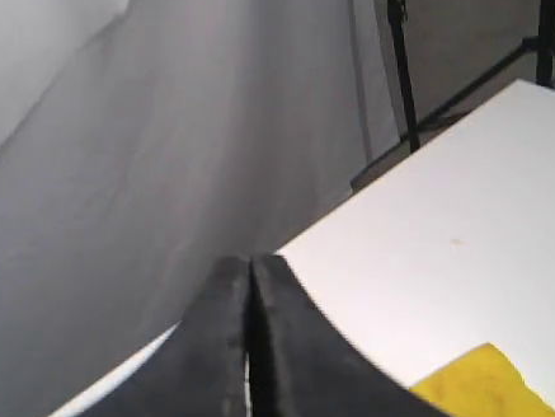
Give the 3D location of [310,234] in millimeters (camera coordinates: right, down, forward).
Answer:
(39, 31, 757)

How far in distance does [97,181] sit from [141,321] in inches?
14.41

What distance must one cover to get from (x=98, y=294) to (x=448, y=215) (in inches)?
29.88

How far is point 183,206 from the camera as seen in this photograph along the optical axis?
1.291 meters

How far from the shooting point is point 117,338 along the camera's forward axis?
131.4 cm

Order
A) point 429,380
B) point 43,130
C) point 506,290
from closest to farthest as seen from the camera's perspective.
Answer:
point 429,380 → point 506,290 → point 43,130

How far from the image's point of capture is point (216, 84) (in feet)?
3.987

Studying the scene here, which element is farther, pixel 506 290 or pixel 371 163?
pixel 371 163

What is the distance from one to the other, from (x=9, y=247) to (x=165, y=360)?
1071mm

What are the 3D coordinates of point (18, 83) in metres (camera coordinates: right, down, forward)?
(-0.401, -0.193, 0.942)

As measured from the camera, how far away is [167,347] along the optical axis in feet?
0.273

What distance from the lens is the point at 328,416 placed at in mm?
67

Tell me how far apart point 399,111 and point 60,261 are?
1073 millimetres

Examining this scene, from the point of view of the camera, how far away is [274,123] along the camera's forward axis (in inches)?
54.35

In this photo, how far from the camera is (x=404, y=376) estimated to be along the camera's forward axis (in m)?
0.596

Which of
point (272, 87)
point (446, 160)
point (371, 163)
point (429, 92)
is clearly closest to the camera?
point (446, 160)

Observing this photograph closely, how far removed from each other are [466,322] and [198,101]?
2.424 feet

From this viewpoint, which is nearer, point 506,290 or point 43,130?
point 506,290

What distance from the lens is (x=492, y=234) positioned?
696mm

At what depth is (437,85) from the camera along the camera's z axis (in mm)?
2157

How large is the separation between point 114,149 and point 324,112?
1.855 feet

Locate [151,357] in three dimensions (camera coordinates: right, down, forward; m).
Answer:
(-0.016, 0.019, 0.081)

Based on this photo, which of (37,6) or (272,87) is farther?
(272,87)
